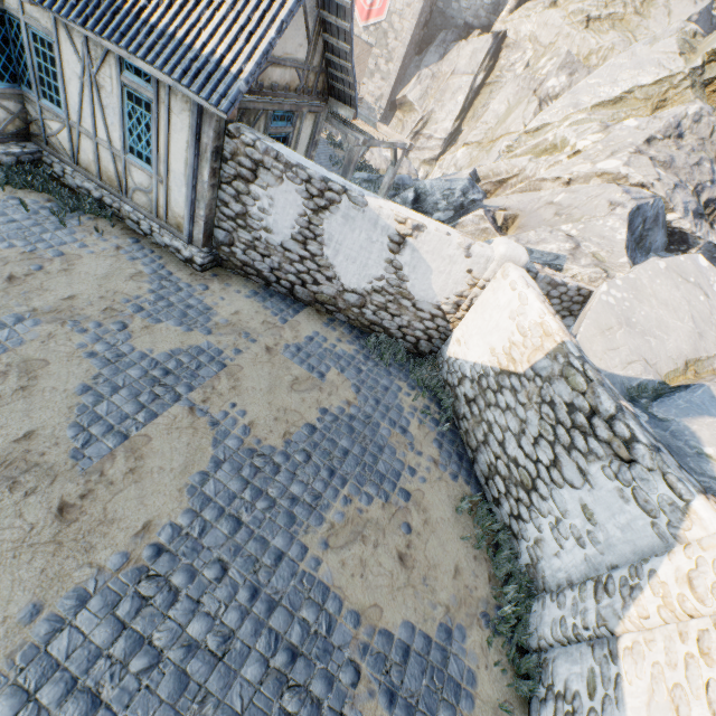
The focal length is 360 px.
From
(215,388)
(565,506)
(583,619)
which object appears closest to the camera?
(583,619)

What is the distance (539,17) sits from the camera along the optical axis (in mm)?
27297

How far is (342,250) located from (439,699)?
746cm

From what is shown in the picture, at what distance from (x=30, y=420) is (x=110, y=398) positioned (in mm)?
909

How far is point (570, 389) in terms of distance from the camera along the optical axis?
218 inches

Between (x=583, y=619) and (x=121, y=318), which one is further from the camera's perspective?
(x=121, y=318)

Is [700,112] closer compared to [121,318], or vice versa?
[121,318]

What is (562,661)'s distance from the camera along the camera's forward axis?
4594mm

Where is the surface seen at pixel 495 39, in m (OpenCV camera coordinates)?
(11.17, -25.94, 29.17)

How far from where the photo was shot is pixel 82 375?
548cm

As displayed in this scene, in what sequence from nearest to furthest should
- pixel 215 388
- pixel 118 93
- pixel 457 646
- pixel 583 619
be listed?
pixel 583 619 → pixel 457 646 → pixel 215 388 → pixel 118 93

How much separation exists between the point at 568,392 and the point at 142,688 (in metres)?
6.38

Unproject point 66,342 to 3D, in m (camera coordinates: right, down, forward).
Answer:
(-4.68, -0.24, 5.75)

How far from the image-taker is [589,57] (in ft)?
80.0

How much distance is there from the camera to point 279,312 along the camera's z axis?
8227mm

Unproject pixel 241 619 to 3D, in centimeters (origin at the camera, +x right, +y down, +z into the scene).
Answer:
(-136, 305, 418)

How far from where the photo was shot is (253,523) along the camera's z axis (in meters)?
4.95

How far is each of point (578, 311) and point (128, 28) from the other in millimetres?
10618

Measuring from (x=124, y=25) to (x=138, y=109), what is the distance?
4.12 feet

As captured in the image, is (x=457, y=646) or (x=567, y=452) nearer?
(x=457, y=646)

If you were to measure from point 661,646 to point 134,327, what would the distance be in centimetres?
844

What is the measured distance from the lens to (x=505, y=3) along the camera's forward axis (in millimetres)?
29438

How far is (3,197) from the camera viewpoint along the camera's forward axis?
748 cm
